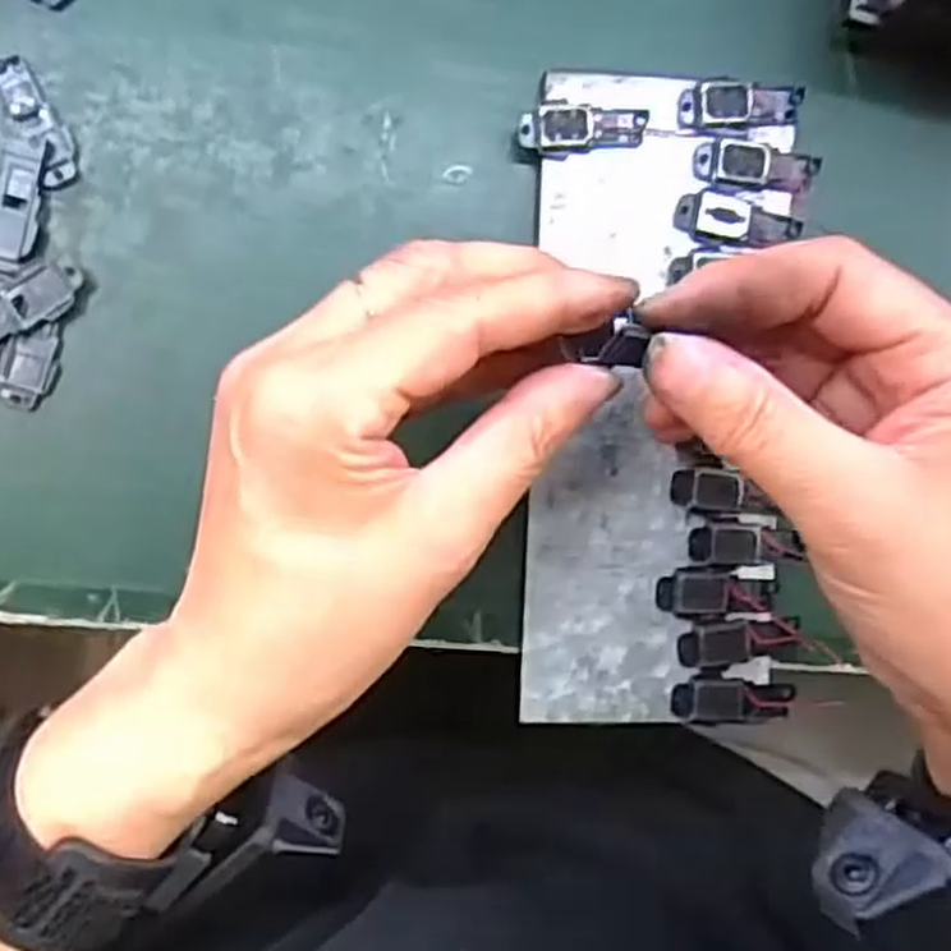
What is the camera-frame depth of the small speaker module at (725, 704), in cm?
31.9
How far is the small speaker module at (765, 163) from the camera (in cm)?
31.1
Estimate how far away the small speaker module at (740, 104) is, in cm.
31.0
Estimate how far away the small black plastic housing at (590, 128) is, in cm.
30.7
